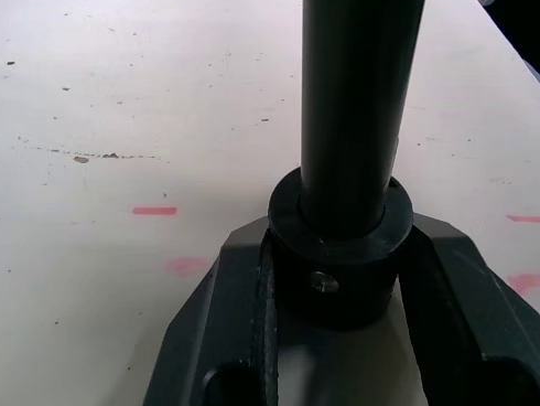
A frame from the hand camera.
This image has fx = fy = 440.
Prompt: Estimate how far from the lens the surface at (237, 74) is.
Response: Approximately 151 millimetres

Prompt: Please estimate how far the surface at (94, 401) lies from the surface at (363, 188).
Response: Approximately 63 millimetres

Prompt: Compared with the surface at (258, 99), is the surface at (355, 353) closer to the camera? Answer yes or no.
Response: Yes

